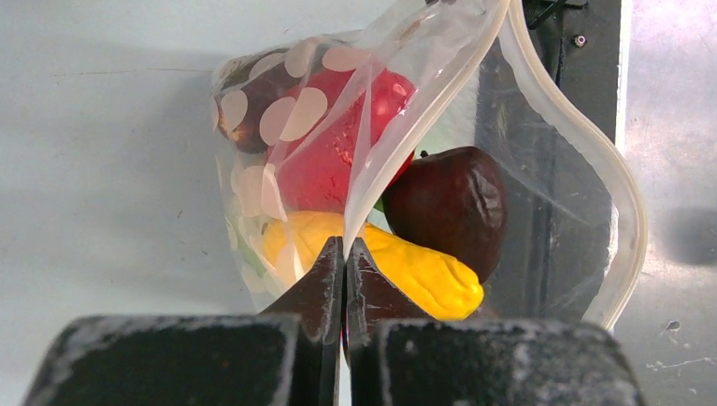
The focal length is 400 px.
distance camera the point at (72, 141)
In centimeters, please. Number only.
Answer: 31.5
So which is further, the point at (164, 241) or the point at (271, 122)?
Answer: point at (164, 241)
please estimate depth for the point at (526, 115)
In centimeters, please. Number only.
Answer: 35.9
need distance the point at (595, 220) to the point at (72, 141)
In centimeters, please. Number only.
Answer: 45.1
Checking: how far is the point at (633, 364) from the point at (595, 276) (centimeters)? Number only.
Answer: 8.7
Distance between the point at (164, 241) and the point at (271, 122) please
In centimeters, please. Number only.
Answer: 17.2
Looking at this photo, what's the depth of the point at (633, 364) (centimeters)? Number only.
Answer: 36.6
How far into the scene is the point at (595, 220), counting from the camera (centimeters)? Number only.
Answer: 36.4
